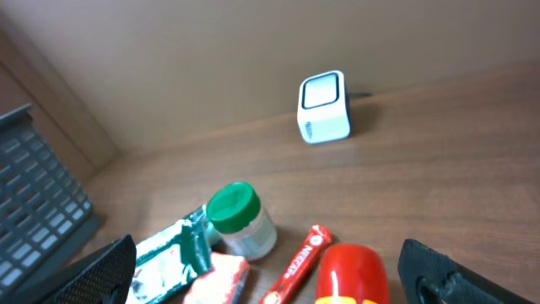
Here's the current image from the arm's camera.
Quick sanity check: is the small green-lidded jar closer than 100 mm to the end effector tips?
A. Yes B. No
B.
